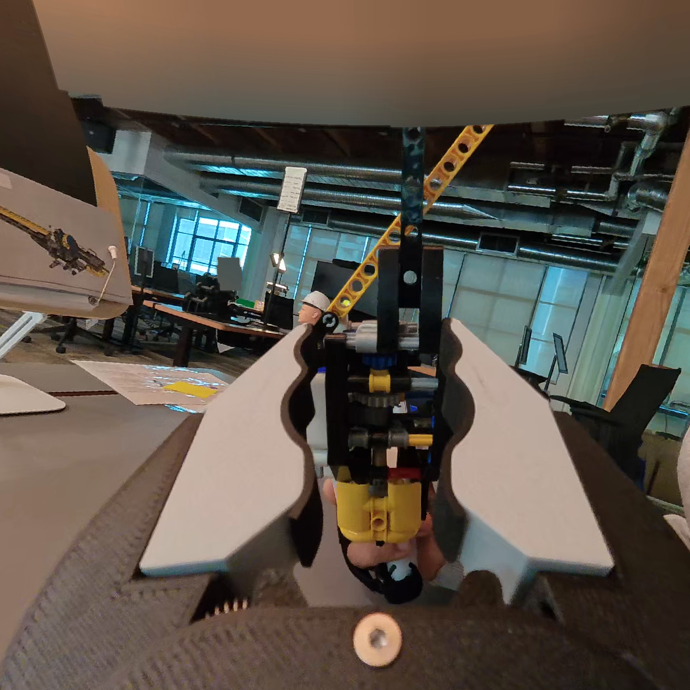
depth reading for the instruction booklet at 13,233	17.7 inches
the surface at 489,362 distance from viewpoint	4.2 inches
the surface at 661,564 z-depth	2.2 inches
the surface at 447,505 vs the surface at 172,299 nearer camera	The surface at 447,505
